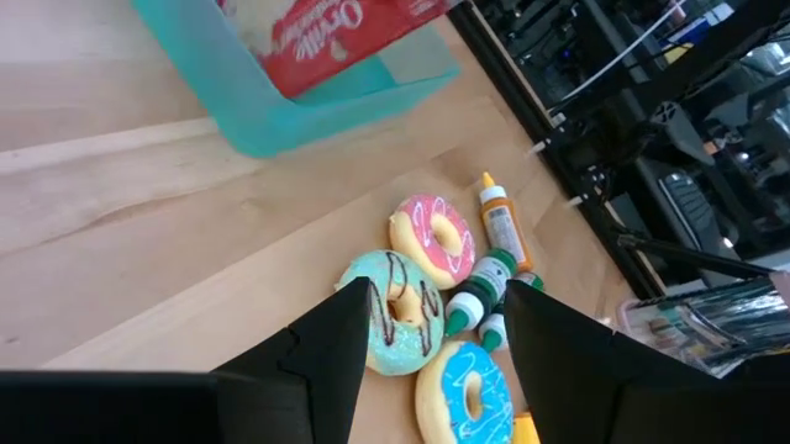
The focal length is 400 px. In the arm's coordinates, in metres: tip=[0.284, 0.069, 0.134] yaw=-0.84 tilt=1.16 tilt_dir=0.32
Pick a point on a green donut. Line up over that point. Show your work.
Green donut: at (398, 312)
Going straight down, the gripper lands at: (225, 396)
Error right in the image ≈ 0.093 m
Error up in the image ≈ 0.067 m
Image right, in the arm's axes = (cos(yaw), sin(yaw)) = (cos(-0.84), sin(-0.84)) = (0.667, -0.745)
Image up, in the arm's axes = (-sin(yaw), cos(yaw)) = (0.745, 0.667)
Move = error right · image right + error up · image up = 0.093 · (0.667, -0.745) + 0.067 · (0.745, 0.667) = (0.112, -0.025) m
Goal = tip + move = (0.284, 0.069) + (0.112, -0.025) = (0.396, 0.044) m
Distance to move = √(0.112² + (-0.025)²) = 0.115 m
Already lined up (within 0.02 m)? 0.115 ≥ 0.02, so no
